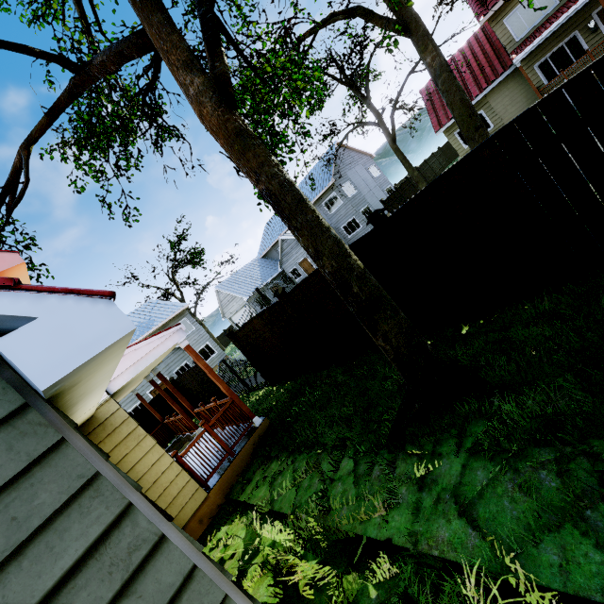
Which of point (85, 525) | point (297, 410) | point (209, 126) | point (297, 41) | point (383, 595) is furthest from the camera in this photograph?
point (297, 41)

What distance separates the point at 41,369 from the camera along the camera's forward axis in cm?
140

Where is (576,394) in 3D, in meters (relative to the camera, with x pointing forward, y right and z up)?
(2.94, 2.67, -0.90)

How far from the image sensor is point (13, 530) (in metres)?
1.35

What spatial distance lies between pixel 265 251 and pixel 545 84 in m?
28.2

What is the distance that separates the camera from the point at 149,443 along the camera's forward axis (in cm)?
594

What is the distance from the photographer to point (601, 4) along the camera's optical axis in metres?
13.7

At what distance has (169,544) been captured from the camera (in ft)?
5.41

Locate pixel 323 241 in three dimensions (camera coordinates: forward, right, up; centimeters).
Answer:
(388, 27, 78)

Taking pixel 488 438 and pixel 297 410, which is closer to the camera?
pixel 488 438

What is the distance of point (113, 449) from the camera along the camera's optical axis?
18.4 ft

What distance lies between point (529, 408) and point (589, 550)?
1.26 metres

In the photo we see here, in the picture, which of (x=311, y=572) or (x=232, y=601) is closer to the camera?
(x=232, y=601)

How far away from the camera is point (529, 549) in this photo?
89.0 inches

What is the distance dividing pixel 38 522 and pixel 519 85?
86.8ft

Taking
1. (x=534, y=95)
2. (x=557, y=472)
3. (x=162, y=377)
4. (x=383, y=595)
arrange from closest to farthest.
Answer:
1. (x=557, y=472)
2. (x=383, y=595)
3. (x=162, y=377)
4. (x=534, y=95)

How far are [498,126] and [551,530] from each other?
24.7m

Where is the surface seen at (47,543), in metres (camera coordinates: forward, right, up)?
(1.40, -1.18, -1.12)

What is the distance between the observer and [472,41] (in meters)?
20.2

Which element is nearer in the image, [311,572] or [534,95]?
[311,572]

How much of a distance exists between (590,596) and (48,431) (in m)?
3.32

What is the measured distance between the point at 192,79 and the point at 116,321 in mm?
3597

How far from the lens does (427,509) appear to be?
3.07 m
